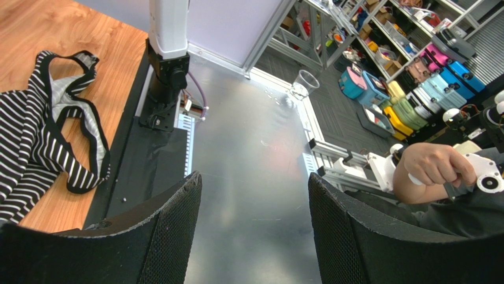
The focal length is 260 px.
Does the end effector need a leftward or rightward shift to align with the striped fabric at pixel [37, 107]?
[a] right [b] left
[b] left
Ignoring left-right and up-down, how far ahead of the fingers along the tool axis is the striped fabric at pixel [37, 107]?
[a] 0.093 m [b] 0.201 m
[b] 0.201 m
